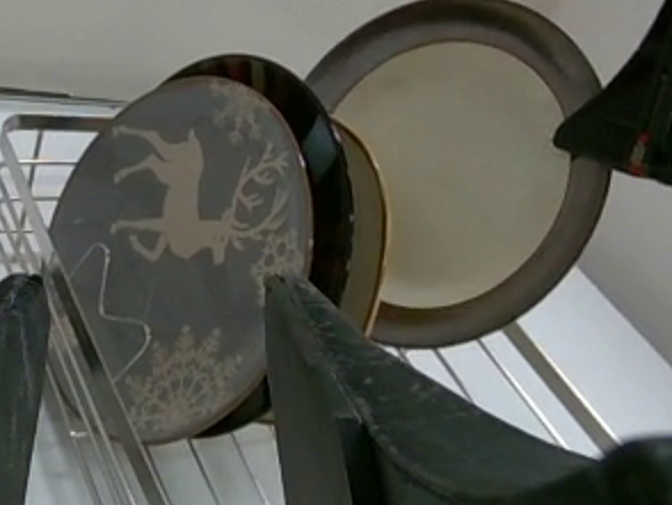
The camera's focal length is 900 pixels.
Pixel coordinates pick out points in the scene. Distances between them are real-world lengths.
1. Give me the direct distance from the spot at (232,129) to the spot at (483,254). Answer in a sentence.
The estimated distance from the spot at (483,254) to the spot at (232,129) is 16.0 centimetres.
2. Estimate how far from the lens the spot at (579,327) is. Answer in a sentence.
By my estimate, the spot at (579,327) is 88.5 centimetres from the camera.
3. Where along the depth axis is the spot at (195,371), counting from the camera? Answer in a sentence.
The spot at (195,371) is at a depth of 46.9 centimetres.
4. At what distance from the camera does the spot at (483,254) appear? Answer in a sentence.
Relative to the camera, the spot at (483,254) sits at a depth of 53.0 centimetres.
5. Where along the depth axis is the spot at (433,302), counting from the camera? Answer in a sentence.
Relative to the camera, the spot at (433,302) sits at a depth of 53.2 centimetres.
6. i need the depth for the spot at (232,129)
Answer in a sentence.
From the viewpoint of this photo, the spot at (232,129) is 49.1 centimetres away.
